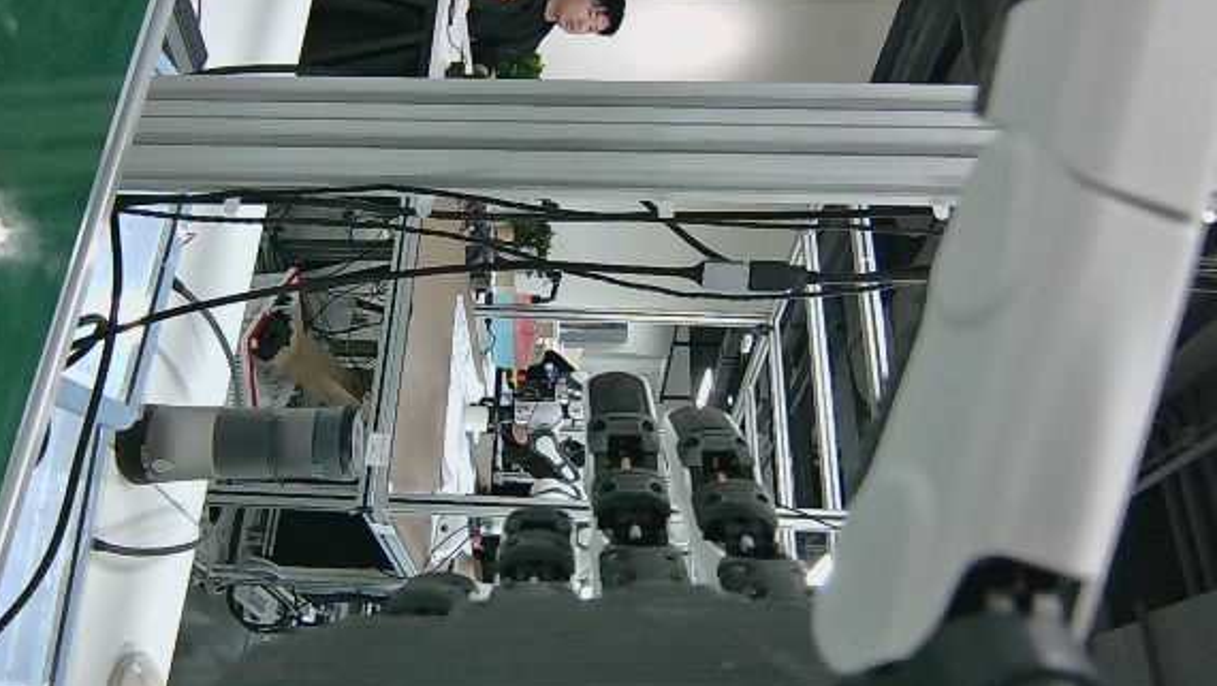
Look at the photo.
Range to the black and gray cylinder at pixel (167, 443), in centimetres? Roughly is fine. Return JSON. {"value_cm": 95}
